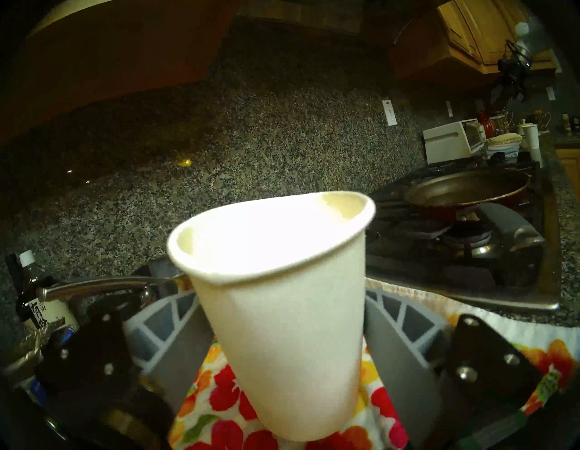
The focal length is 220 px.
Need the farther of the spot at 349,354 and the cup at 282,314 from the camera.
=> the spot at 349,354
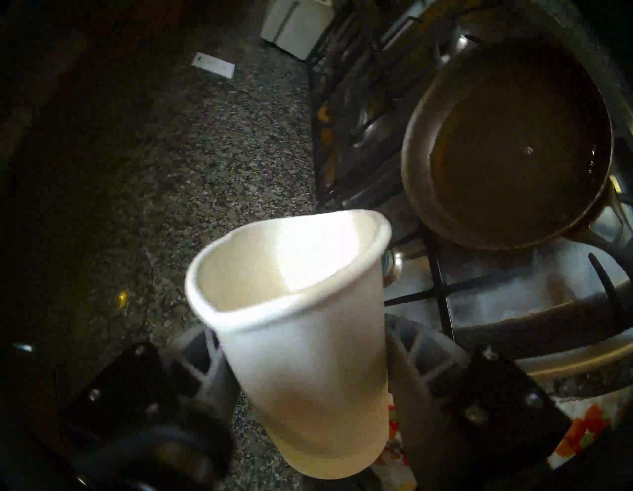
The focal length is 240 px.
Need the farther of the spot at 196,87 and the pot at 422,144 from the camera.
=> the spot at 196,87
